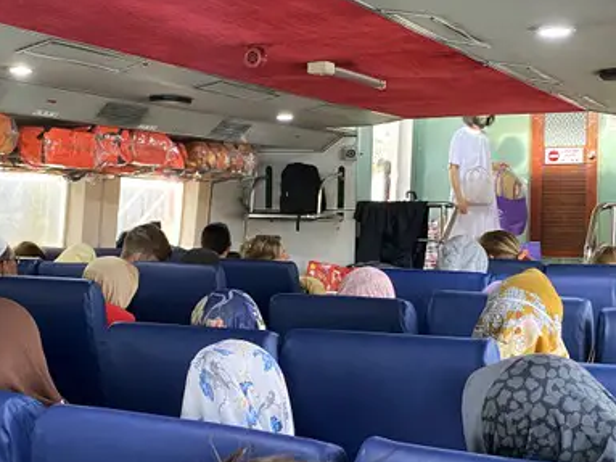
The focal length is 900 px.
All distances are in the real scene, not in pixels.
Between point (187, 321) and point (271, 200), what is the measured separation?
21.8 feet

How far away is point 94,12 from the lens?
4.59 metres

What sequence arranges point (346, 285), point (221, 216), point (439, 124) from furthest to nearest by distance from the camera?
1. point (439, 124)
2. point (221, 216)
3. point (346, 285)

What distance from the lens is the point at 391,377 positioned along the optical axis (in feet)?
8.30

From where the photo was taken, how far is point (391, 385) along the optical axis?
2.53m

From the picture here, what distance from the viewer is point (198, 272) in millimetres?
4817

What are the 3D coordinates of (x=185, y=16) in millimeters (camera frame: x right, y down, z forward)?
(-651, -1130, 4767)

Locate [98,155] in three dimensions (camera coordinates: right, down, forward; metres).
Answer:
(-1.91, -0.69, 8.09)

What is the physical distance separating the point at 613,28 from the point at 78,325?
325cm

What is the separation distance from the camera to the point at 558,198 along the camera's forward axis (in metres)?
13.0

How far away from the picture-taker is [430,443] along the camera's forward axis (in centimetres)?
256

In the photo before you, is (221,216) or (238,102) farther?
(221,216)

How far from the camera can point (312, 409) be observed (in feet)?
8.66

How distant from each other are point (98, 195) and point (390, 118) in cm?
324

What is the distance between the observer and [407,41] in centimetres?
547

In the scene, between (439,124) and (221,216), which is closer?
(221,216)

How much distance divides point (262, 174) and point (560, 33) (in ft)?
22.1

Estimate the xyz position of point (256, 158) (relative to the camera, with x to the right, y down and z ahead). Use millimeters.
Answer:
(-642, -883, 11041)

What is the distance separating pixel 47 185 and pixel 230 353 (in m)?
7.48

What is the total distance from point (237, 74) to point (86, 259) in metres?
1.89

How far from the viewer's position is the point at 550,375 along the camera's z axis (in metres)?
1.61

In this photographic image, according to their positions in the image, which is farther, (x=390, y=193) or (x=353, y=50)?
(x=390, y=193)

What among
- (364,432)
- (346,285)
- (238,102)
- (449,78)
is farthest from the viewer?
(238,102)
